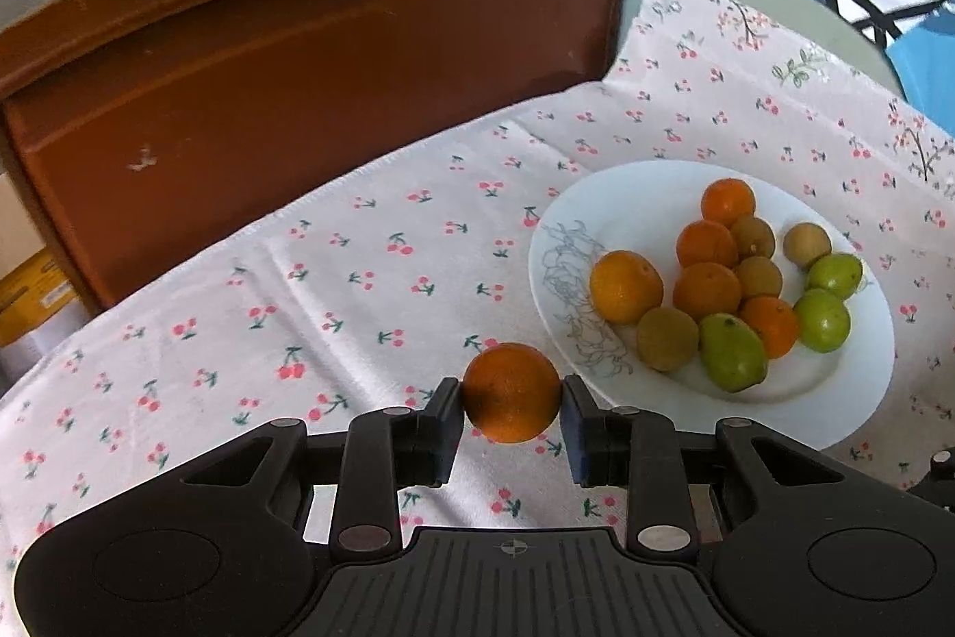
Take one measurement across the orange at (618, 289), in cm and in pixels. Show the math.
Real size ≈ 3.1 cm
Edge pixels: (595, 308), (651, 265)
Size in the image = √((651 − 595)² + (308 − 265)²) = 71 px
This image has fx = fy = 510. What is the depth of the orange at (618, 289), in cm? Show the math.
Distance from the camera = focal length × real size ÷ size in the image = 510 × 3.1 ÷ 71 = 22.3 cm
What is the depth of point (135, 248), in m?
0.22
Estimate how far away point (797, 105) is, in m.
0.32
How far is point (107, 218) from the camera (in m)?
0.20
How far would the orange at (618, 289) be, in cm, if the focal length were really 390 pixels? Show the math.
Distance from the camera = focal length × real size ÷ size in the image = 390 × 3.1 ÷ 71 = 17.0 cm
